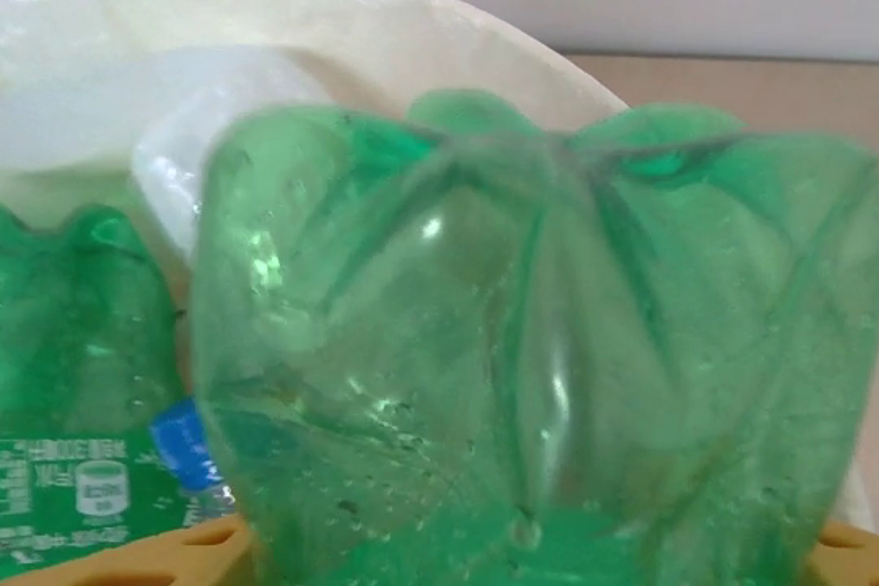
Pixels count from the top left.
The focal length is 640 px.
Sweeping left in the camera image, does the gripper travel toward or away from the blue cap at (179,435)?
toward
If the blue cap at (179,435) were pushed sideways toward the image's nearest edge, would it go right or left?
left
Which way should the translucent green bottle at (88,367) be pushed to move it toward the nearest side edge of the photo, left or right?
left
